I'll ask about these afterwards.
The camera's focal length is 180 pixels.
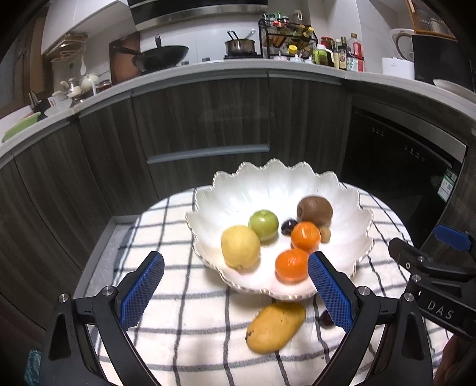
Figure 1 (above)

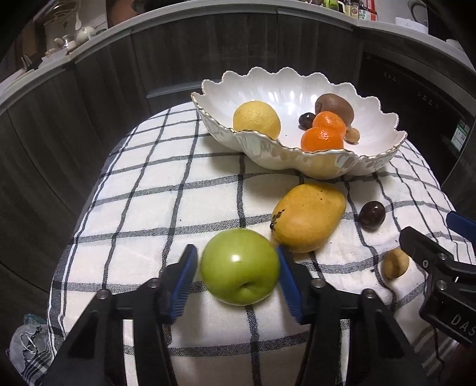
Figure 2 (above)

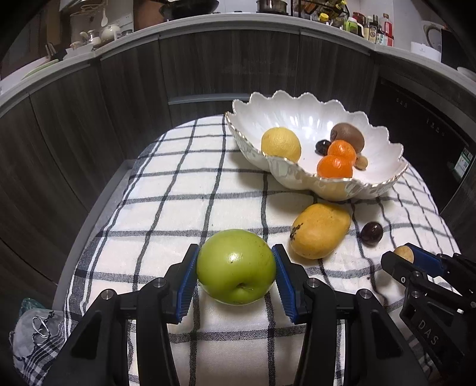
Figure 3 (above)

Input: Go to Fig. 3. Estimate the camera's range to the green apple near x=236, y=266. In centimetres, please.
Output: approx. 9.0 cm
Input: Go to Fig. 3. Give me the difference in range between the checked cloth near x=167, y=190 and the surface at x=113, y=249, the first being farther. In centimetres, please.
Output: approx. 6.3 cm
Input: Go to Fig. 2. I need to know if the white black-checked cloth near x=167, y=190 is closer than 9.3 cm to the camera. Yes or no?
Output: no
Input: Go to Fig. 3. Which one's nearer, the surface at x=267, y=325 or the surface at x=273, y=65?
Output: the surface at x=267, y=325
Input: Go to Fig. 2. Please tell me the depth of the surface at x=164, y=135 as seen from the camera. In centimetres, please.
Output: approx. 26.3 cm
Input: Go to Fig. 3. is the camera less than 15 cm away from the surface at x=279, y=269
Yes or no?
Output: yes
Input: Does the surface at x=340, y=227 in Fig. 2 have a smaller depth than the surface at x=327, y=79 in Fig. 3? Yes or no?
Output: yes
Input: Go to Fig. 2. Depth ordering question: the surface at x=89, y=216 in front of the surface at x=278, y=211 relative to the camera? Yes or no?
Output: no
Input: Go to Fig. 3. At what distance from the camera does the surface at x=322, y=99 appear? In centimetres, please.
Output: approx. 68.6 cm
